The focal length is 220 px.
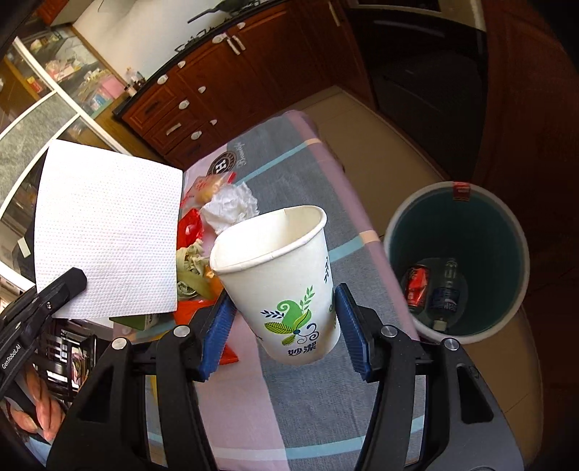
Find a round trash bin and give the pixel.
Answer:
[514,232]

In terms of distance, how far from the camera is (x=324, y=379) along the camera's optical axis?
0.612ft

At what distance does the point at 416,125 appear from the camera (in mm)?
632

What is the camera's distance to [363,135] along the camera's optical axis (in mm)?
973

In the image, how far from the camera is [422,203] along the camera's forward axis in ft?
0.963

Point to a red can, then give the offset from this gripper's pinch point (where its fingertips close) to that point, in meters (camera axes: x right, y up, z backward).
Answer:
[415,286], offset (0.265, -0.072, -0.263)

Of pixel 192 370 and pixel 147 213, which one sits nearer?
pixel 192 370

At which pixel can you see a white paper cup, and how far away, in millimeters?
(282, 275), 90 millimeters

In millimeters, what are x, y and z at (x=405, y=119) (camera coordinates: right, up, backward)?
(461, 437, -690)

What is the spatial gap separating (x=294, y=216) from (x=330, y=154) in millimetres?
257

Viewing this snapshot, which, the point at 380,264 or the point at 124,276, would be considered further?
the point at 380,264

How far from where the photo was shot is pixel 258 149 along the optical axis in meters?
0.424

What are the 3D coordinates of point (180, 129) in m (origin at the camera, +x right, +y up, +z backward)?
(-0.676, 0.659, -1.200)

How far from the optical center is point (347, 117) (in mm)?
1088

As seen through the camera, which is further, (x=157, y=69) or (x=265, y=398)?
(x=157, y=69)

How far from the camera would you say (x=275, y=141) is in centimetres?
41.0

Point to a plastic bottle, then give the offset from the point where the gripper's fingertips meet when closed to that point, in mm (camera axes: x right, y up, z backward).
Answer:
(447, 290), offset (325, -78, -224)

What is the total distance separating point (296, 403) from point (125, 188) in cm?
25.8

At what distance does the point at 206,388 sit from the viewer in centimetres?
23.0

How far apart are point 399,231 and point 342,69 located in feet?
3.476

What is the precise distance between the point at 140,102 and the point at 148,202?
1.342 meters
